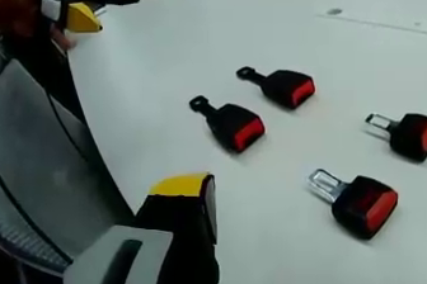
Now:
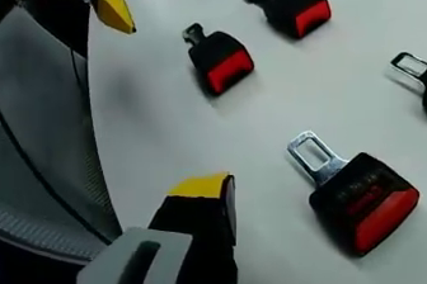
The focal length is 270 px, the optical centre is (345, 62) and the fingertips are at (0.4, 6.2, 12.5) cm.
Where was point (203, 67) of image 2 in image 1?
[228, 132]
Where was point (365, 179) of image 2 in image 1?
[364, 187]
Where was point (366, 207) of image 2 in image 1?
[368, 202]
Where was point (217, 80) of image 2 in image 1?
[240, 141]
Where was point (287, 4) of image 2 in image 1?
[281, 82]
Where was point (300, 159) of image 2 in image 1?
[316, 186]
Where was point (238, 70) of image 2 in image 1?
[254, 133]
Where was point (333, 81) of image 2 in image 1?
[326, 137]
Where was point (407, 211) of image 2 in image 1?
[393, 205]
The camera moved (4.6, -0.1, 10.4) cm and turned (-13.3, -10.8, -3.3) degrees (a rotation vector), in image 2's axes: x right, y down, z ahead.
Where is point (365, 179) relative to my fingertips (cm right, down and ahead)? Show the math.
In image 1: (364, 187)
Lens distortion: too large to triangulate
Estimated depth ≈ 13.9 cm
Right of the camera ≈ 1.1 cm
Down from the camera ≈ 6.5 cm
From the fingertips = (right, down, depth) − fingertips = (1.1, 6.5, 13.9) − (0.4, 6.2, 12.5) = (0.7, 0.3, 1.4) cm
Is that point where the fingertips would close? maybe
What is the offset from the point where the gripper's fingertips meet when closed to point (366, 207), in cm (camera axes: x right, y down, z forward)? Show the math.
In image 1: (368, 202)
Lens distortion: too large to triangulate
Estimated depth ≈ 12.6 cm
Right of the camera ≈ 1.1 cm
Down from the camera ≈ 7.6 cm
From the fingertips = (right, down, depth) − fingertips = (1.1, 7.6, 12.6) − (0.4, 6.2, 12.5) = (0.7, 1.4, 0.1) cm
Is that point where the fingertips would close? maybe
